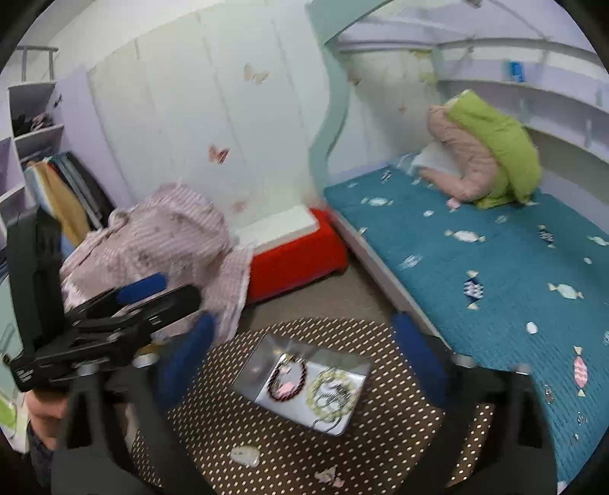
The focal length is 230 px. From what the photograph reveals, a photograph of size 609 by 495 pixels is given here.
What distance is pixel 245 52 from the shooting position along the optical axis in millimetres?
940

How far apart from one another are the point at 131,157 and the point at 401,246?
4.973 feet

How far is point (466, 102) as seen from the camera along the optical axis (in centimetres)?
78.6

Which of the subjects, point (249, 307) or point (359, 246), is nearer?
point (359, 246)

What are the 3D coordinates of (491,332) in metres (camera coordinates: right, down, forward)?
(0.518, 0.235, 0.463)

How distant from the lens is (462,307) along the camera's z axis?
0.570 metres

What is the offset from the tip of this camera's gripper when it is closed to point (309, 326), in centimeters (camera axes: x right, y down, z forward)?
(0.7, 8.9, 23.5)

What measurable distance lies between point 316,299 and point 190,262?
0.738m

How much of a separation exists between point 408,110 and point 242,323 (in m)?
1.776

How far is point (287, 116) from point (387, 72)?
0.746 m

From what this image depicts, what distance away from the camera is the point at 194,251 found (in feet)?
3.086

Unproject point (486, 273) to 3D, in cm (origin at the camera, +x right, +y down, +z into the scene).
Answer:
(62.0, 8.8, 62.0)

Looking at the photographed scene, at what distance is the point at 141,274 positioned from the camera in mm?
649

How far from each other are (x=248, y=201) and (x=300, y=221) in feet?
1.198

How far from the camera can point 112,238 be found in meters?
0.741

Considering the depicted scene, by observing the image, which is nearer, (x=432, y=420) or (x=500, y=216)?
(x=432, y=420)

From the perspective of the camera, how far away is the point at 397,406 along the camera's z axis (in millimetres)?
222

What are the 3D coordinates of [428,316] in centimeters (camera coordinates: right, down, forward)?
(37.2, 20.7, 61.5)

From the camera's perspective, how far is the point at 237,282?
46.38 inches

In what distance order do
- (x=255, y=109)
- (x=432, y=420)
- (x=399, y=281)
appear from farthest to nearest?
1. (x=255, y=109)
2. (x=399, y=281)
3. (x=432, y=420)

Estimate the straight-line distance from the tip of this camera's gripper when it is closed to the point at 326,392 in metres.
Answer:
0.204

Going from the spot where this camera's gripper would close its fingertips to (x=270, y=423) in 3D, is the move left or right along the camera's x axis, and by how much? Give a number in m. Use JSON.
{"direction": "left", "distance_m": 0.045}

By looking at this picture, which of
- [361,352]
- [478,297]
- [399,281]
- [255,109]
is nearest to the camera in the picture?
[361,352]

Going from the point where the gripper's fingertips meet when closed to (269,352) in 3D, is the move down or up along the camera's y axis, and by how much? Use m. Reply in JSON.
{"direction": "down", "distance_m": 0.106}

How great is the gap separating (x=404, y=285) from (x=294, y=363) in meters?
0.558

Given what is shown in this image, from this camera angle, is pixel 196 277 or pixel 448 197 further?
pixel 448 197

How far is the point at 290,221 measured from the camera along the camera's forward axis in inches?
53.53
